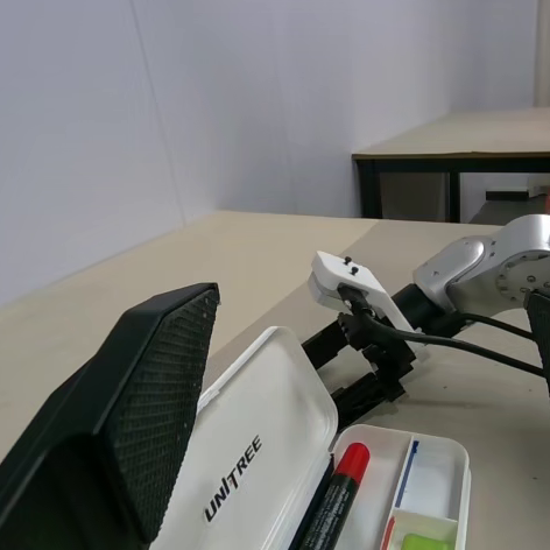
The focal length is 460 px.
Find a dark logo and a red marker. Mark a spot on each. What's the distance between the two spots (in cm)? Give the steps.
Dark logo: at (230, 482), depth ≈ 22.9 cm
Red marker: at (328, 521), depth ≈ 24.8 cm
Offset across the image ≈ 5.7 cm
Depth offset = 24.8 - 22.9 = 1.9 cm
Total distance = √(offset across the image² + depth offset²) = √(5.7² + 1.9²) = 6.0 cm
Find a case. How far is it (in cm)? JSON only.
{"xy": [263, 442], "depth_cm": 25.6}
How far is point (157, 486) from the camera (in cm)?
7.2
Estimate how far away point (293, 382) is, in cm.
28.7
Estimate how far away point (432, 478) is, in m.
0.28
